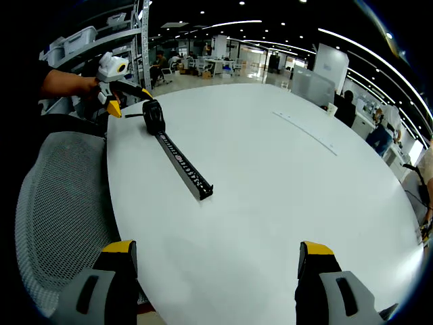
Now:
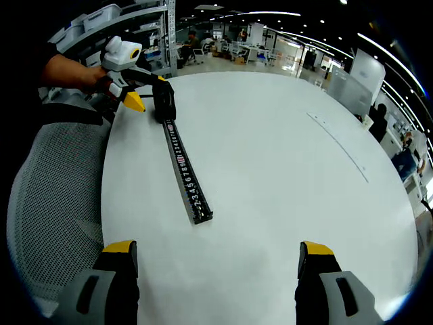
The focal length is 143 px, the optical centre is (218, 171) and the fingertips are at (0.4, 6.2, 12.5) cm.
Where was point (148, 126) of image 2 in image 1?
[142, 138]
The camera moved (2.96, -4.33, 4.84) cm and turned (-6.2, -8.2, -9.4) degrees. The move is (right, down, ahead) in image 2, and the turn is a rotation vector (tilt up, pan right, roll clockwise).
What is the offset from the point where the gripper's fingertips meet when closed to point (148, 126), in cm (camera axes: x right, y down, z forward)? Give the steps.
In image 1: (142, 138)
Lens distortion: large, but it has little effect on this depth
Corrected for the turn = (142, 138) rotated by (6.2, 8.2, 9.4) degrees = (172, 114)
Shift in x = 172 − 148 = 24 px
Pixels from centre = 172 − 218 = -46 px
Depth = (focal length × move right − pixels from centre × move ahead) / shift = (143 × 2.96 − (-46) × 4.84) / 24 = (423.28 − (-222.64)) / 24 = 645.92 / 24 = 26.9 cm
Right of the camera ≈ -14.9 cm
Down from the camera ≈ -9.6 cm
From the fingertips = (right, down, depth) − fingertips = (-14.9, -9.6, 26.9) − (0.4, 6.2, 12.5) = (-15.3, -15.8, 14.4) cm
Between the fingers? no
